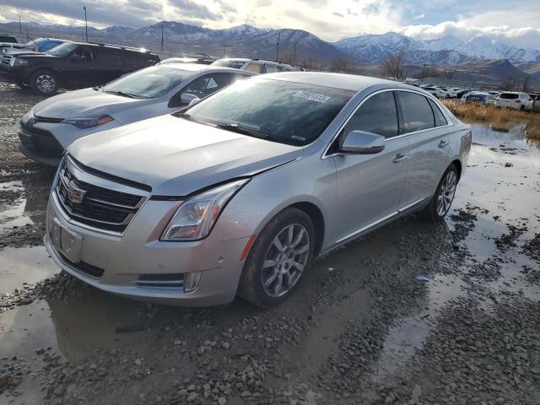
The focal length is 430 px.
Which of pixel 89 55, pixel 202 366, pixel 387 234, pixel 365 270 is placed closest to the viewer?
pixel 202 366

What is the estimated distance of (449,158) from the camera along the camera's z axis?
510 centimetres

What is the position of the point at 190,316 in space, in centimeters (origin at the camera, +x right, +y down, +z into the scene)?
(-56, 80, 299)

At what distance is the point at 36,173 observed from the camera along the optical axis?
5.73 meters

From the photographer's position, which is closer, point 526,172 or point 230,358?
point 230,358

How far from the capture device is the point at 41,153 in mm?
5293

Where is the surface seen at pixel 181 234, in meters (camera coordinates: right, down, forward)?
(-0.54, 0.20, 2.62)

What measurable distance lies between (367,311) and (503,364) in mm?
962

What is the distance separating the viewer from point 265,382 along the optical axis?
8.18 feet

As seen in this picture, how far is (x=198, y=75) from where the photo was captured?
6.41 m

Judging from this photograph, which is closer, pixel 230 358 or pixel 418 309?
pixel 230 358

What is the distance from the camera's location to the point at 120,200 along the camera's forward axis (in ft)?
8.74

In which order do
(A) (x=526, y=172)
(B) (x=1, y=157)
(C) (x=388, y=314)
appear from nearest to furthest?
(C) (x=388, y=314), (B) (x=1, y=157), (A) (x=526, y=172)

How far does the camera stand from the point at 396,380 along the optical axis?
2639 millimetres

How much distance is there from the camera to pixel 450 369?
9.14 feet

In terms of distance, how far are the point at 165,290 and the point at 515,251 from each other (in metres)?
4.10

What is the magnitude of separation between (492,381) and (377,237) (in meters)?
2.26

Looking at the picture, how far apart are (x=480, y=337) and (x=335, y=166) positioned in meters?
1.67

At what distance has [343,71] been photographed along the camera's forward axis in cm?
6656

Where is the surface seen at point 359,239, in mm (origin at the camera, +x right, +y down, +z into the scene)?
(981, 405, 4707)

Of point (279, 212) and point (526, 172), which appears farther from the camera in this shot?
point (526, 172)

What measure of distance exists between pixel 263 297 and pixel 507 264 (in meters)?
2.95

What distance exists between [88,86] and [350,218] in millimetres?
12171
